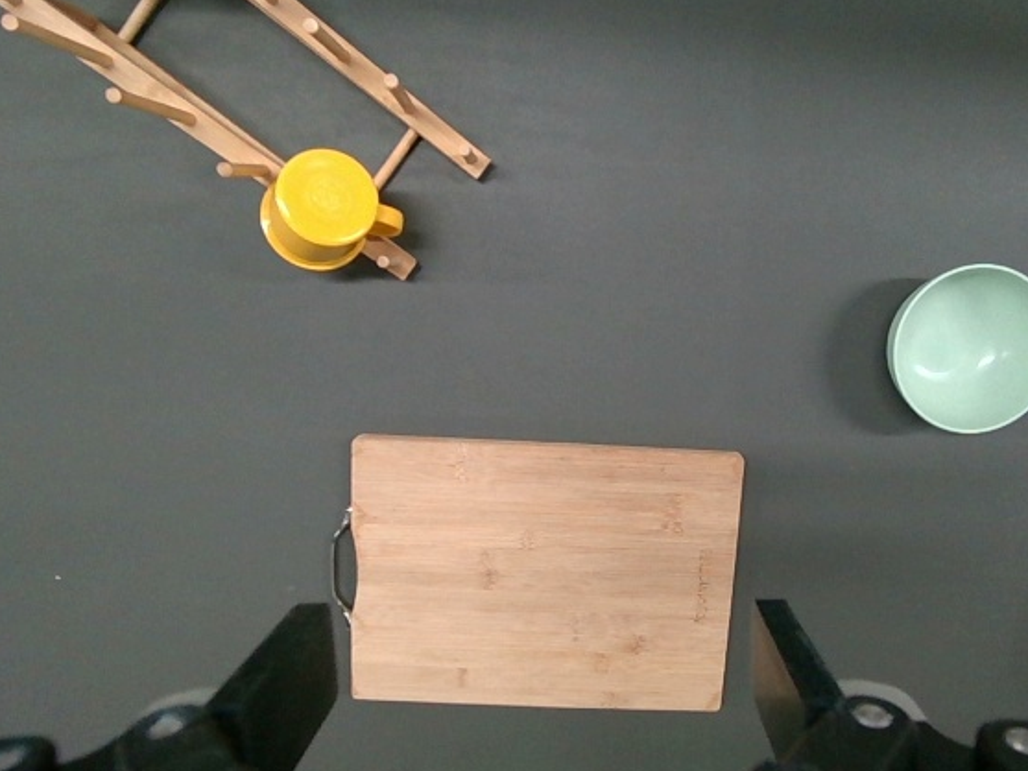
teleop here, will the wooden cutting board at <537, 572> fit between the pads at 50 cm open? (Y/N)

Y

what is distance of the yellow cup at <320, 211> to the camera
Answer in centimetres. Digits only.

47.6

